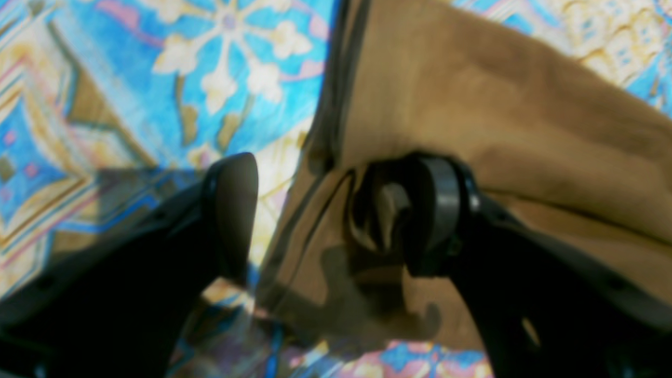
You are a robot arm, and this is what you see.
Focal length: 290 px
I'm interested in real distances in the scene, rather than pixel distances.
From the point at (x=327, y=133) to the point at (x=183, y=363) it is 11.2 cm.
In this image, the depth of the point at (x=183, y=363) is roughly 12.1 cm.
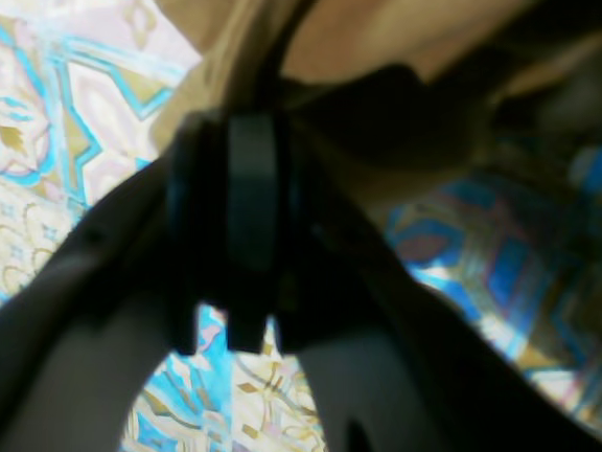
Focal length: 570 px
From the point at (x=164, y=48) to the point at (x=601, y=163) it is 12.4 cm.
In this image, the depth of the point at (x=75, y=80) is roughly 19.7 cm.
